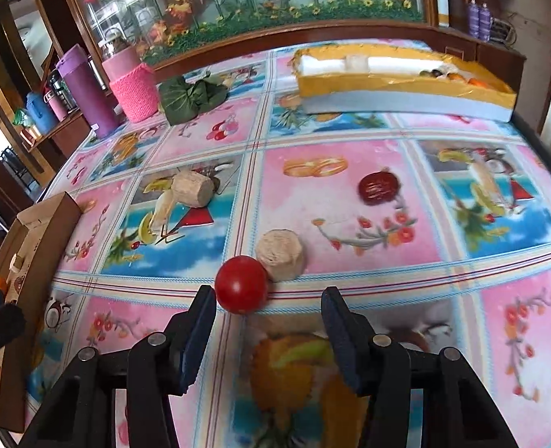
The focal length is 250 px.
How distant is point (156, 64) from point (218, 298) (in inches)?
55.63

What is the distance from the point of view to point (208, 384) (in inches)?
4.44

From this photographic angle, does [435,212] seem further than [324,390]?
Yes

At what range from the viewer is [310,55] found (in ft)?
1.11

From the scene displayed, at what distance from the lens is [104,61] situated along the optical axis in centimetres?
29.2

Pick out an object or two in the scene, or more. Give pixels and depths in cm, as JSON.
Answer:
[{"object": "small round red tomato", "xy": [241, 289], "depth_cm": 12.2}]

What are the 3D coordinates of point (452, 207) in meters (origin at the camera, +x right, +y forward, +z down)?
(0.130, 0.149, -0.012)

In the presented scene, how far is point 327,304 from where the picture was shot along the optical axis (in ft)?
0.35

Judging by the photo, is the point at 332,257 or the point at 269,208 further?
the point at 269,208

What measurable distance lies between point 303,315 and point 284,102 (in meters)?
0.26

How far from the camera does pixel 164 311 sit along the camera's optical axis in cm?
14.7

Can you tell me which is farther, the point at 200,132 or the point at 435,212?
the point at 200,132

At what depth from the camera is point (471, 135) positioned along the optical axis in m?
0.19

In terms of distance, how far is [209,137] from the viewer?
0.894 ft

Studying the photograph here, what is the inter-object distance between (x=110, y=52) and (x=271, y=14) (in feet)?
3.18

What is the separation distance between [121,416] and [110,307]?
8.6 centimetres

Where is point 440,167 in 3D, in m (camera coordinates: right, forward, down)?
(0.140, 0.174, -0.048)

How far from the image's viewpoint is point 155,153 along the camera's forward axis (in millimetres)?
285
